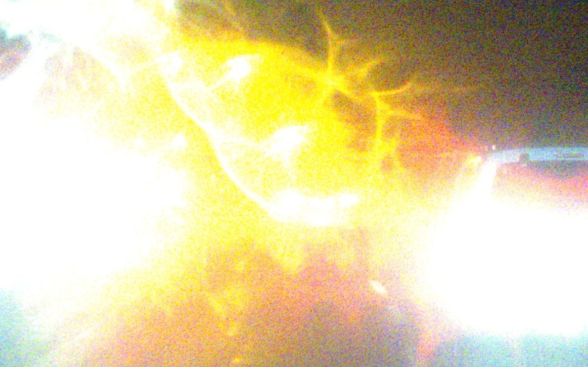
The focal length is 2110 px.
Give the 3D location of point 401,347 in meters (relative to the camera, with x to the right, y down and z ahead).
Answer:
(0.82, 1.25, 16.14)

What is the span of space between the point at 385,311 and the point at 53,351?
37232 mm

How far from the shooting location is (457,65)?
53.2 feet

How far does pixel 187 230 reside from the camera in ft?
190

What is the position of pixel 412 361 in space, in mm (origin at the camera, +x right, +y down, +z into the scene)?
(933, 1394, 16527)

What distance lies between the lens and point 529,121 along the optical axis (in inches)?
641

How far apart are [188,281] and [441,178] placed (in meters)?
37.3

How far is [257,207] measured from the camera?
4449 centimetres

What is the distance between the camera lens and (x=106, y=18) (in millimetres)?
52952

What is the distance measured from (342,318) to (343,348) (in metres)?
0.23

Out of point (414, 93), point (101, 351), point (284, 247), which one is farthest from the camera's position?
point (101, 351)

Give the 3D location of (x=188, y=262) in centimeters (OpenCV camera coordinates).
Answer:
(-265, 198, 5306)

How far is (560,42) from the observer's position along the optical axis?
640 inches

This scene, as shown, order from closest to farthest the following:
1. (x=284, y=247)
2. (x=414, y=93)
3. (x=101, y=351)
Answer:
1. (x=414, y=93)
2. (x=284, y=247)
3. (x=101, y=351)

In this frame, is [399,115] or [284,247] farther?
[284,247]

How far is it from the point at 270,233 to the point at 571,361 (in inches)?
1119

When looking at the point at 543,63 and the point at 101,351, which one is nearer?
the point at 543,63

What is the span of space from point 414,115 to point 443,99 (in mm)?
296

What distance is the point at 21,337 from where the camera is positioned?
172 ft

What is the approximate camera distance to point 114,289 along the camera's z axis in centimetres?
5287

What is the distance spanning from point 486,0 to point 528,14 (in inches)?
14.1

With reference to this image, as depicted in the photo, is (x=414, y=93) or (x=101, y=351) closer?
(x=414, y=93)

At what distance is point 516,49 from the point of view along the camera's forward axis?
1617 centimetres
